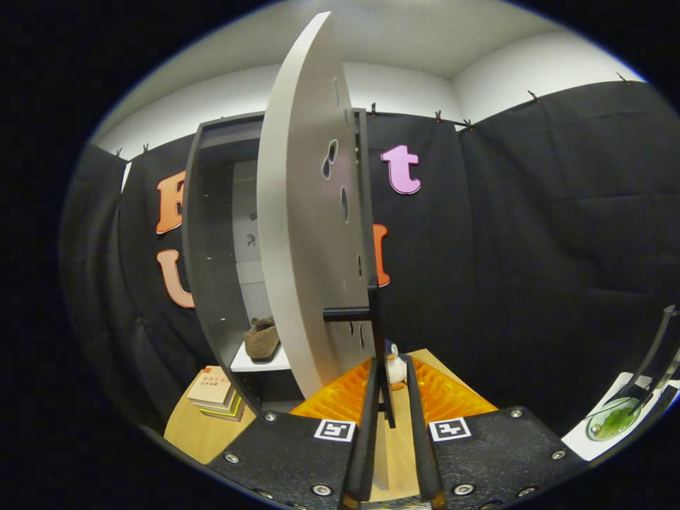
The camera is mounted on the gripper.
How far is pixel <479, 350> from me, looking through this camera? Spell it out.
One hundred three centimetres
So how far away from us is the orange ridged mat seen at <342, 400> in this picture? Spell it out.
Nine centimetres
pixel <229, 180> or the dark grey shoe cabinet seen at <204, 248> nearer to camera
The dark grey shoe cabinet seen at <204, 248>
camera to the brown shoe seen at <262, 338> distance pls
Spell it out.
Forty-four centimetres
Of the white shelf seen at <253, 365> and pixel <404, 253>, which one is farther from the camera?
Pixel <404, 253>
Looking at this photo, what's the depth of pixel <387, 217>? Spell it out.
One hundred two centimetres
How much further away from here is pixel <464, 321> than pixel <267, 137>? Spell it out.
Ninety-five centimetres
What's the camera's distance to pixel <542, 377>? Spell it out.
Fifty-eight centimetres
